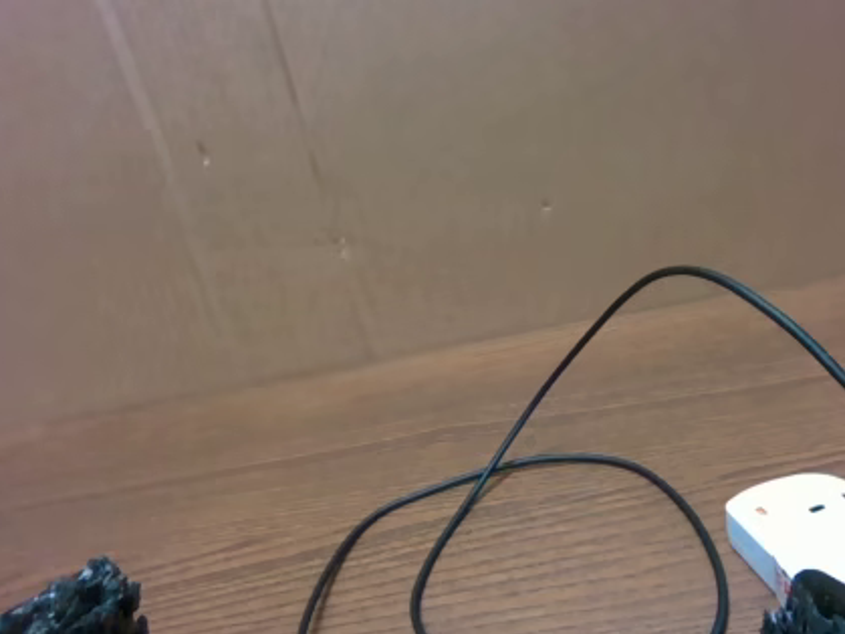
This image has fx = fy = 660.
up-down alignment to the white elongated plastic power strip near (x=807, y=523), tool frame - Down: 123 mm.
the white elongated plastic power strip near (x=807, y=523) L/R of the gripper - Right.
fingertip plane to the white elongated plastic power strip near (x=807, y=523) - 173 mm.
